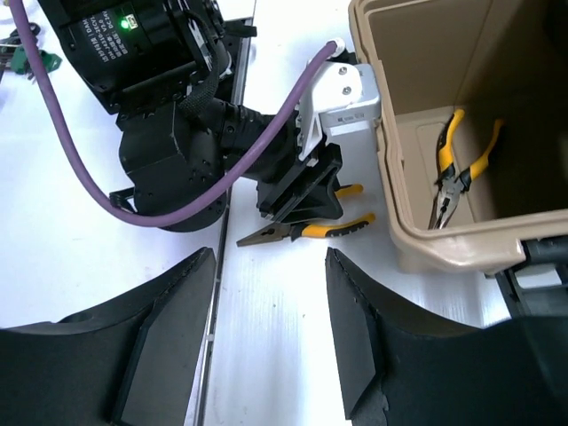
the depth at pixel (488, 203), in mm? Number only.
374

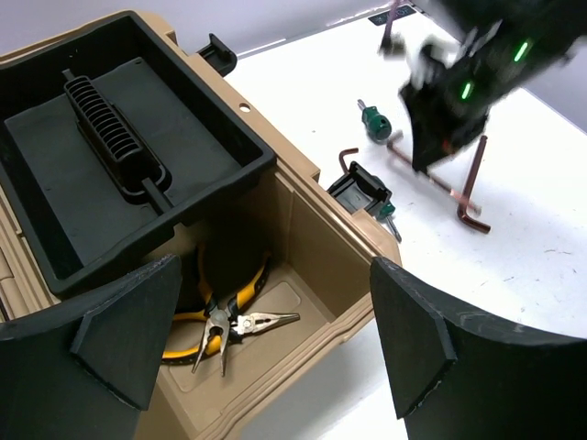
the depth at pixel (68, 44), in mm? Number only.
390

